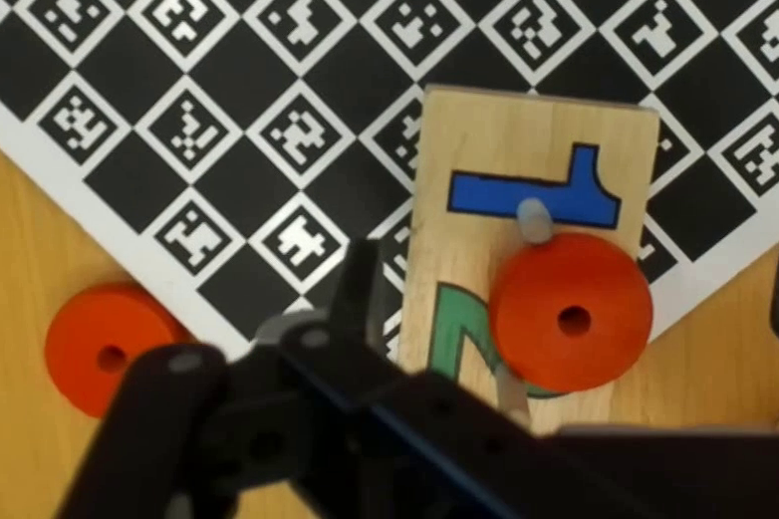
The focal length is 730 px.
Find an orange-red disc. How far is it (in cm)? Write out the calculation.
Pixel: (572, 306)
Opposite edges: (495, 341), (646, 284)
Apparent size = sqrt((646 - 495)^2 + (341 - 284)^2) = 161 px
True size ≈ 3.6 cm
Distance = focal length * true size / apparent size = 730 * 3.6 / 161 = 16.3 cm
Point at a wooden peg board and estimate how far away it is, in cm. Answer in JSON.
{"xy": [496, 133], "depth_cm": 16.3}
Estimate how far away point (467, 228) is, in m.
0.168
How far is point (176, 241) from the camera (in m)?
0.188
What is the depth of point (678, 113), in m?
0.174
